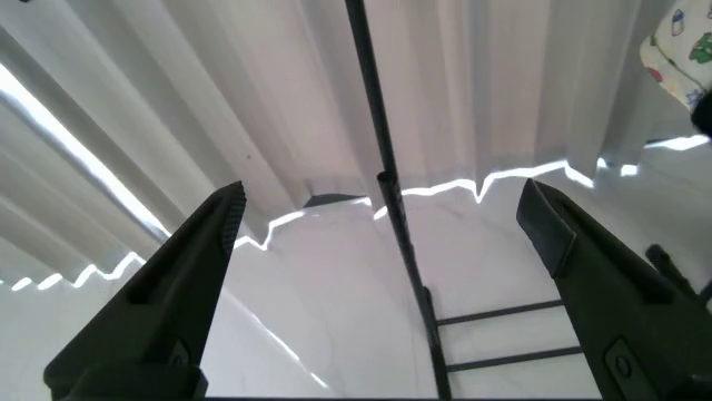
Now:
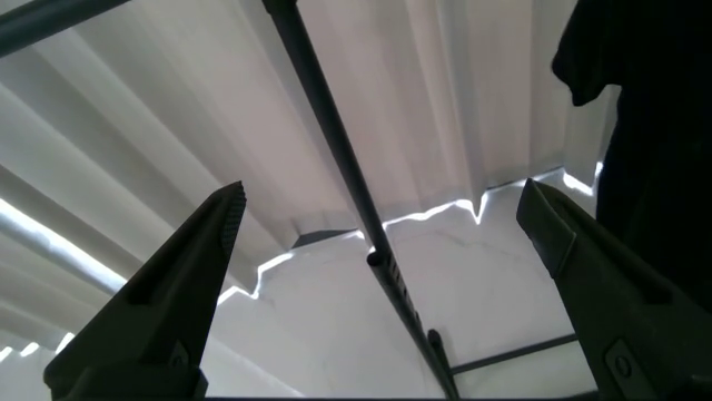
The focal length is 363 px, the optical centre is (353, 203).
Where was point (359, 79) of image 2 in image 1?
[385, 50]
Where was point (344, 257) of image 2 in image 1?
[351, 221]
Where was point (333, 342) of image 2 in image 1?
[333, 292]
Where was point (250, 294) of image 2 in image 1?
[260, 245]
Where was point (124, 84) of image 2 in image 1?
[177, 30]
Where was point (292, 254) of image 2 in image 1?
[302, 213]
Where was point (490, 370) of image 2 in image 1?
[472, 326]
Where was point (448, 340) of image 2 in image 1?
[438, 297]
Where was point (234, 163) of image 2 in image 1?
[262, 118]
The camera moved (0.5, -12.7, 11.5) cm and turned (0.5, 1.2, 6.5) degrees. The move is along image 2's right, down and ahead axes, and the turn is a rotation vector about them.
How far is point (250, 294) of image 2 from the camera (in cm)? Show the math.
In image 1: (260, 245)
Lens distortion: small
Corrected for the turn = (260, 245) rotated by (-0.5, -1.2, -6.5) degrees = (257, 259)
Parallax in y = 259 - 294 = -35 px
Pixels from centre = 259 - 203 = 56 px
Depth = (focal length · move down - pixels from centre · move ahead) / parallax = (363 · (-12.7) - 56 · 11.5) / (-35) = (-4610.1 - 644) / (-35) = -5254.1 / (-35) = 150.1 cm
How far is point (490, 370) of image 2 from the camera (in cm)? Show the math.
In image 1: (472, 326)
Lens distortion: small
Corrected for the turn = (472, 326) rotated by (-0.5, -1.2, -6.5) degrees = (477, 315)
Parallax in y = 315 - 370 = -55 px
Pixels from centre = 315 - 203 = 112 px
Depth = (focal length · move down - pixels from centre · move ahead) / parallax = (363 · (-12.7) - 112 · 11.5) / (-55) = (-4610.1 - 1288) / (-55) = -5898.1 / (-55) = 107.2 cm
